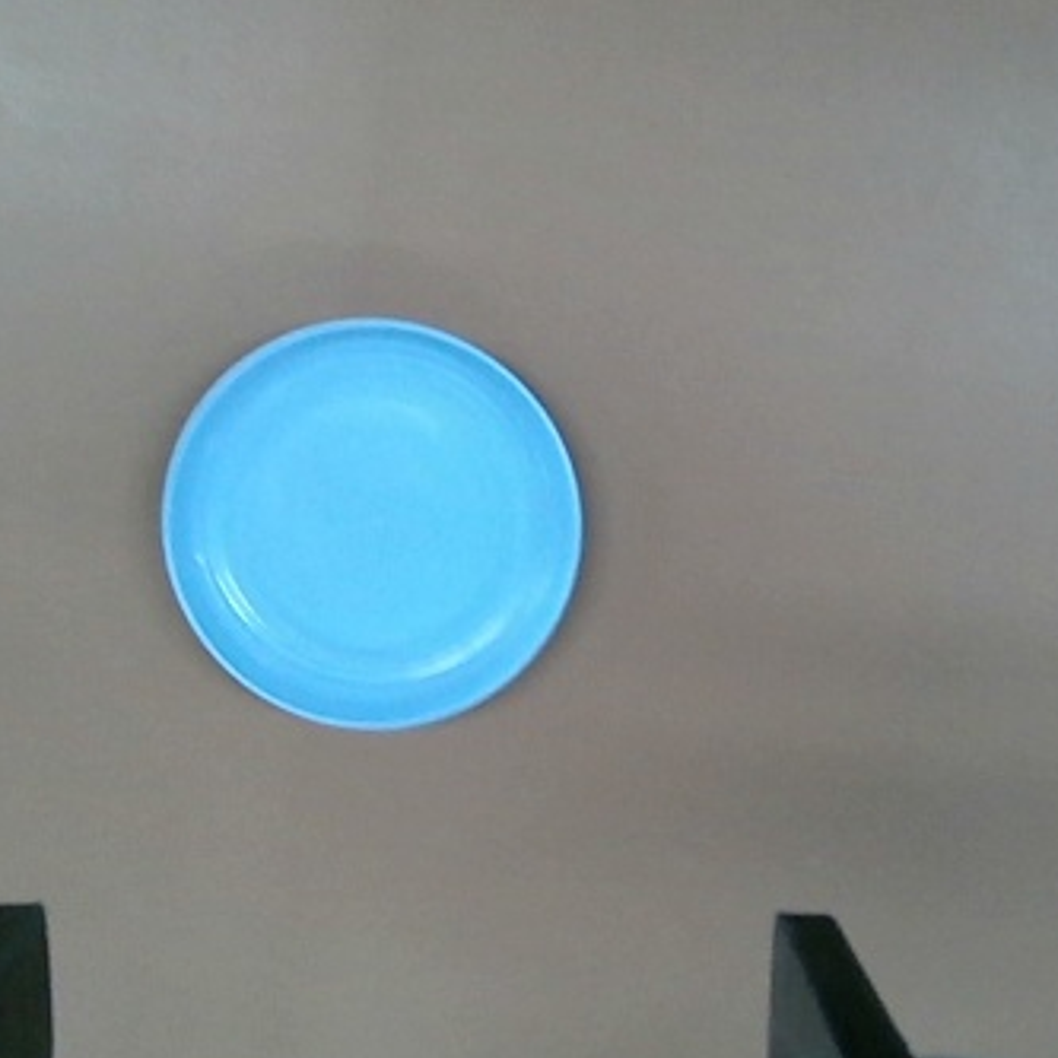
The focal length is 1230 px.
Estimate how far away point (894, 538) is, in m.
0.613
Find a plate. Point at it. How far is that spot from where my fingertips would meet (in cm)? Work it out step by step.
Where the fingertips would meet: pixel (422, 935), depth ≈ 16.4 cm
Plate: pixel (373, 490), depth ≈ 60.0 cm
Ahead = object depth - fingertip depth = 60.0 - 16.4 = 43.6 cm
Right of the fingertips ≈ -5.3 cm
Down from the fingertips ≈ -5.8 cm
Total distance = √(ahead² + right² + down²) = √(43.6² + (-5.3)² + (-5.8)²) = 44.3 cm
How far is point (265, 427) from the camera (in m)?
0.594
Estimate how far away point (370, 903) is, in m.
0.637
